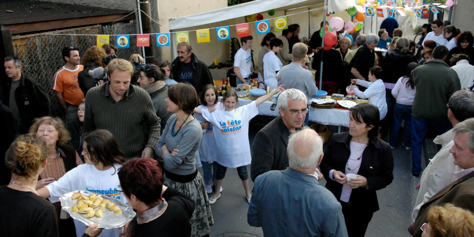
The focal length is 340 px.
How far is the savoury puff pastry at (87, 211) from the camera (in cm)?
232.2
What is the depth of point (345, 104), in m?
5.758
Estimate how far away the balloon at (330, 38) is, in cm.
703.9
